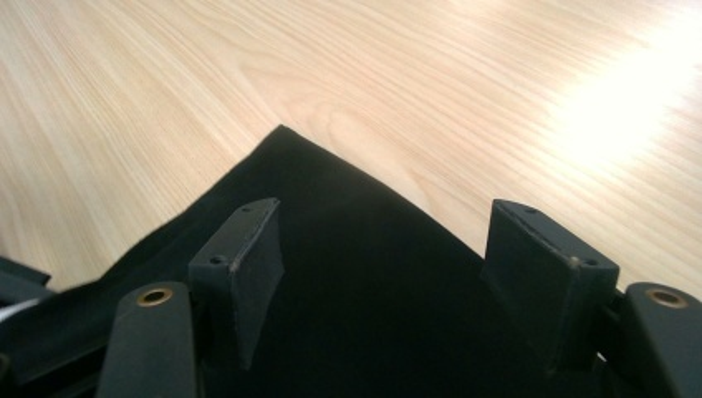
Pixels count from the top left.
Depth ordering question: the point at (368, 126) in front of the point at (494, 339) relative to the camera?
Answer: No
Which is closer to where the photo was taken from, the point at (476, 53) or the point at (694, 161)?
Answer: The point at (694, 161)
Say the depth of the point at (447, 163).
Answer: Approx. 8.2 inches
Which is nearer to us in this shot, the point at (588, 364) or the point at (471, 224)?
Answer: The point at (588, 364)
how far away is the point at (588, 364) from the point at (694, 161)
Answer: Approx. 8.0 inches
